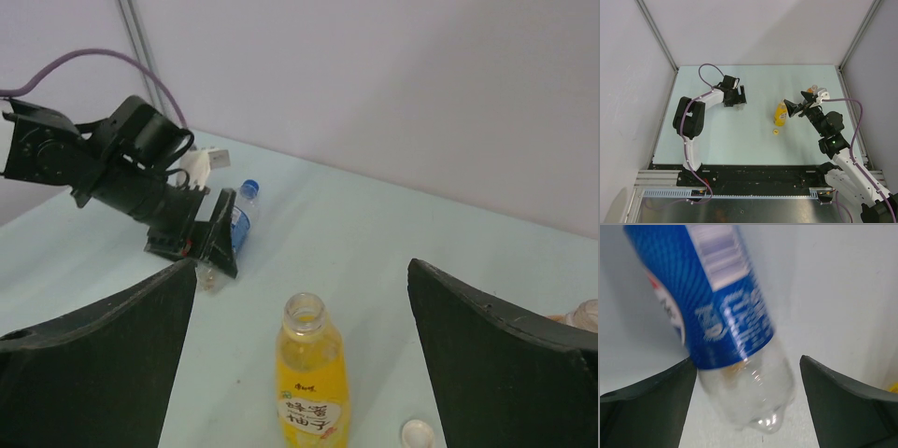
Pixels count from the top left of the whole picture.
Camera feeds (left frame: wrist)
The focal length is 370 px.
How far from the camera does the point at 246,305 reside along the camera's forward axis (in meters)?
0.504

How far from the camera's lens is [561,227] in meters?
0.570

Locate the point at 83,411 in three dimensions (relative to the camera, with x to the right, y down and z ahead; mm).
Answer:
(-46, 39, 75)

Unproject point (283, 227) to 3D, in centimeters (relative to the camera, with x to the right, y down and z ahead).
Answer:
(-3.3, 0.2, 62.1)

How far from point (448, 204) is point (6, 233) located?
797mm

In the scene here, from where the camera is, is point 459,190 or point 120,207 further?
point 459,190

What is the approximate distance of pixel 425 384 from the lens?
0.404 m

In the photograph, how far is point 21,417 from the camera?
0.202ft

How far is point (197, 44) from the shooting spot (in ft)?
2.476

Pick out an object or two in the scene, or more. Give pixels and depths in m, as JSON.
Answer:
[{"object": "uncapped yellow bottle", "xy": [310, 392], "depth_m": 0.267}]

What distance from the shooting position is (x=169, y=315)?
0.399ft

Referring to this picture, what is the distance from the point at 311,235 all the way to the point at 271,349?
20.9cm

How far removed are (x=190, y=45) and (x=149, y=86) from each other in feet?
0.625

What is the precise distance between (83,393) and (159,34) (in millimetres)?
895

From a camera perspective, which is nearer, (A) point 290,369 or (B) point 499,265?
(A) point 290,369

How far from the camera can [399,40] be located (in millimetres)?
539

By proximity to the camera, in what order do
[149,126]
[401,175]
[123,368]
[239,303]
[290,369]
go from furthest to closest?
1. [401,175]
2. [239,303]
3. [149,126]
4. [290,369]
5. [123,368]

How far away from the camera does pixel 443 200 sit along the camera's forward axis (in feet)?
2.108
